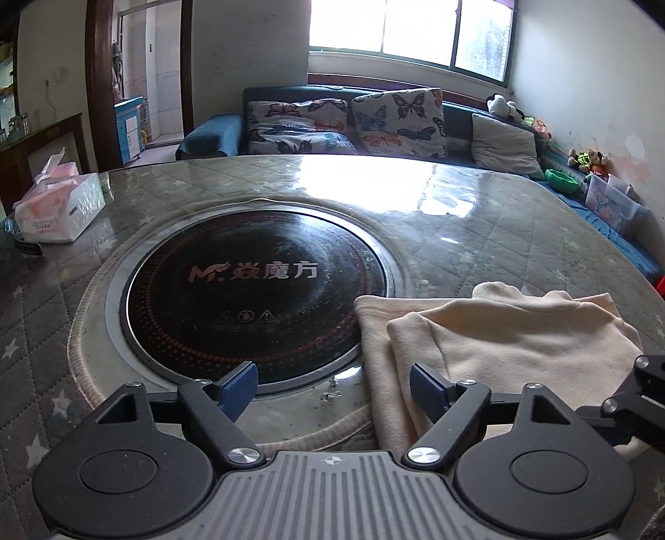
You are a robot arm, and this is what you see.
Tell me if the surface at <226, 394> is farther away than the surface at <418, 321>. Reply YES or NO.
Answer:
NO
The surface at <168, 381> and the surface at <574, 327>: how much farther off is the second one (cm)?
Answer:
2.9 cm
Quick sanity check: the surface at <175, 56> more than 130 cm out from the camera? Reply YES or NO.
Answer:
YES
What depth does the camera see the surface at <299, 384> at (cm)?
Answer:
18.1 cm
Find the depth of the surface at <513, 129>. Give it in cm.
Answer:
174.8 cm
How distant is the surface at <574, 327> from the surface at <299, 384> (cm)?
Answer:
22.4 cm
Any idea how far the surface at <418, 321> is from the surface at <175, 56> (cm)?
Answer:
437.6 cm
